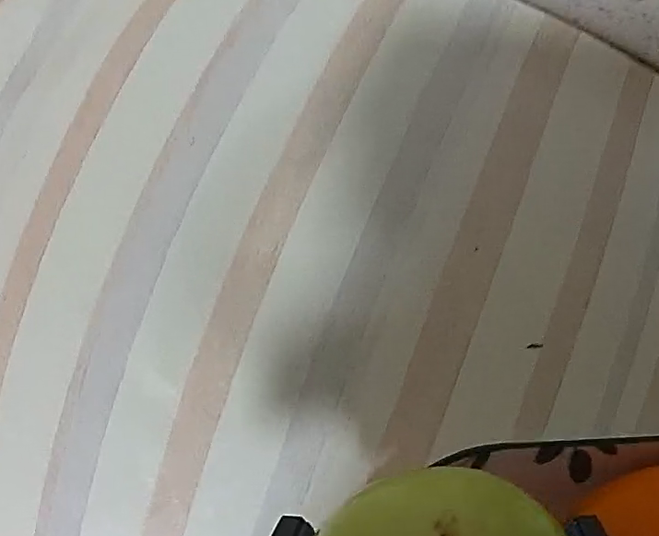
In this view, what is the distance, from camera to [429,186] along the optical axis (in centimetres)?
18.1

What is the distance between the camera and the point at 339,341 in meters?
0.17

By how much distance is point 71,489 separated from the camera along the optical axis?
0.539 ft

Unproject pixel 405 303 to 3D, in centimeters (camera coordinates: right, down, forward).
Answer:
(2.3, 1.1, 17.4)

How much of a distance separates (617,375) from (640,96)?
10.9 centimetres

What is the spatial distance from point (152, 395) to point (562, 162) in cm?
15.7

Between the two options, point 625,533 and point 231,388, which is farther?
point 231,388

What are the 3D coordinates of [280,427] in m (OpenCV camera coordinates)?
(-0.016, 0.048, 0.168)

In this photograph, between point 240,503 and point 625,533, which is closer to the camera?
point 625,533

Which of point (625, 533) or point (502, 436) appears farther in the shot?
point (502, 436)

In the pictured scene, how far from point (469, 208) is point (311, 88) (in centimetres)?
6.8

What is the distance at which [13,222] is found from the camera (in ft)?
0.59

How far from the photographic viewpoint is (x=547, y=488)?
0.466ft

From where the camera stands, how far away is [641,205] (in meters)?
0.18

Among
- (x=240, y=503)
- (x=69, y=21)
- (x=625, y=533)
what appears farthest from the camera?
(x=69, y=21)

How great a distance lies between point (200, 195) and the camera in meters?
0.18

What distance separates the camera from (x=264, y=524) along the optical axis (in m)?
0.16

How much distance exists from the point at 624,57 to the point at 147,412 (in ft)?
0.71

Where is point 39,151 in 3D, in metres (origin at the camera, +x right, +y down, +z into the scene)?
(-0.106, -0.046, 0.185)

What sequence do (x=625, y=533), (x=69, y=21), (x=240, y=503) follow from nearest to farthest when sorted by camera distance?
(x=625, y=533)
(x=240, y=503)
(x=69, y=21)

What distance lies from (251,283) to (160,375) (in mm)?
40

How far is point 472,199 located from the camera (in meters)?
0.18

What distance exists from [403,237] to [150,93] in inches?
4.04
